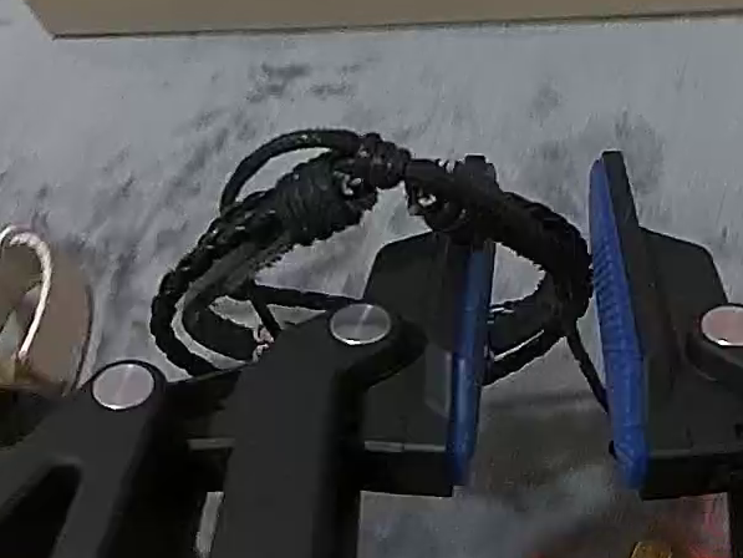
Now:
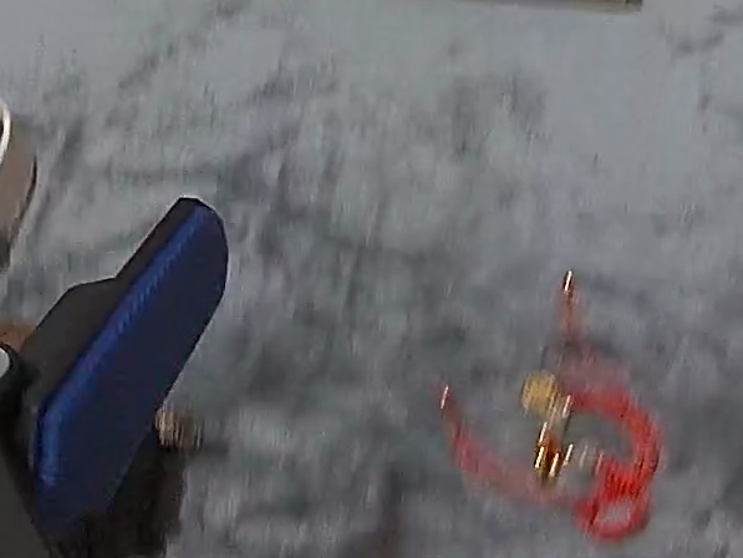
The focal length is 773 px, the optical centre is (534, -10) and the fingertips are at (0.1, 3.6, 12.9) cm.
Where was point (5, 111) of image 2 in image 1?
[44, 245]
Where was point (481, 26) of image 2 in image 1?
[577, 61]
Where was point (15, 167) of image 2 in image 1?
[62, 309]
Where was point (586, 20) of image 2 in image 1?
[706, 35]
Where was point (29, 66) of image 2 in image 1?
[79, 175]
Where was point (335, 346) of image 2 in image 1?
[414, 512]
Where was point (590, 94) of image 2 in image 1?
[715, 144]
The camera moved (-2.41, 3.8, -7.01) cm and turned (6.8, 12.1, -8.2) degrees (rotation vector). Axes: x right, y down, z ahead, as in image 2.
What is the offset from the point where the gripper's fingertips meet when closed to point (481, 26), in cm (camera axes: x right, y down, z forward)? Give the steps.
Match in image 1: (577, 61)
Lens distortion: small
Without the rotation = (577, 61) rotated by (-6.8, -12.1, 8.2) degrees = (395, 150)
Parallax in y = 150 - 26 = 124 px
Pixels from centre = 150 - (-10) = 160 px
Depth = (focal length · move down - pixels from centre · move ahead) / parallax = (773 · 3.8 - 160 · (-7.01)) / 124 = (2937.4 - (-1121.6)) / 124 = 4059 / 124 = 32.7 cm
Right of the camera = (x - centre x) · depth / focal length = (481 - 534) · 32.7 / 773 = -2.2 cm
Down from the camera = (y - centre y) · depth / focal length = (26 - (-10)) · 32.7 / 773 = 1.5 cm
From the fingertips = (right, down, depth) - fingertips = (-2.2, 1.5, 32.7) - (0.1, 3.6, 12.9) = (-2.3, -2.1, 19.8) cm
Would closing now pinch that exact spot? no
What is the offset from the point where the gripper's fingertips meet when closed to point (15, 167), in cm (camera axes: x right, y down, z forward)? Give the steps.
Match in image 1: (62, 309)
Lens distortion: too large to triangulate
Estimated depth ≈ 22.1 cm
Right of the camera ≈ -18.2 cm
Down from the camera ≈ 6.2 cm
From the fingertips = (right, down, depth) - fingertips = (-18.2, 6.2, 22.1) - (0.1, 3.6, 12.9) = (-18.3, 2.6, 9.2) cm
Would closing now pinch that exact spot? no
